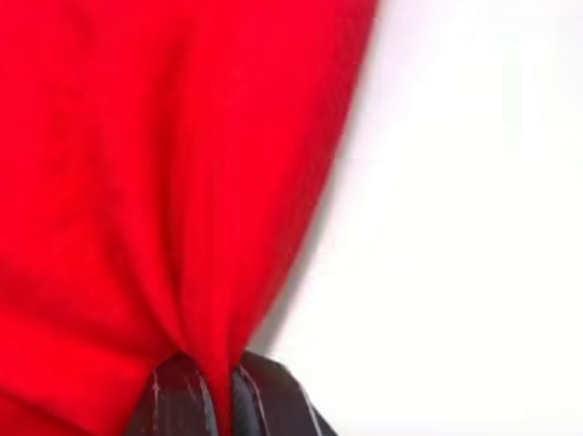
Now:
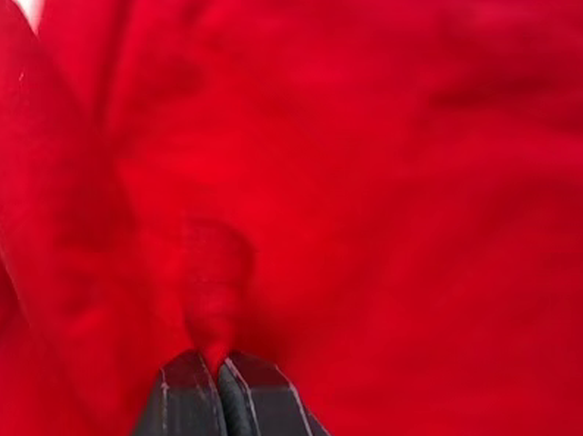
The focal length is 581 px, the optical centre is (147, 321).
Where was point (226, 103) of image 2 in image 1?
out of view
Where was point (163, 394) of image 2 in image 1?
on the gripper
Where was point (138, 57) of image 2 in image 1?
out of view
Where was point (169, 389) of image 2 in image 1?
on the gripper
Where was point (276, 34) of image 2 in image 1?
out of view
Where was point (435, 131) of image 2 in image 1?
out of view
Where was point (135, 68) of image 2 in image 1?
out of view
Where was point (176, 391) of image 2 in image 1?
on the gripper
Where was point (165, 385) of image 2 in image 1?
on the gripper
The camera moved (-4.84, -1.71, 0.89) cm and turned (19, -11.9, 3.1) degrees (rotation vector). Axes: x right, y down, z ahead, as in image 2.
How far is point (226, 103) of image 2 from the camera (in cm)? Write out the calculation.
Same point in image 1: out of view, so can't triangulate
Depth by eye ≈ 14.0 cm
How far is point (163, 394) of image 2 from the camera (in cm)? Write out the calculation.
Same point in image 1: it moves with the camera, so can't triangulate
Depth by eye ≈ 7.5 cm
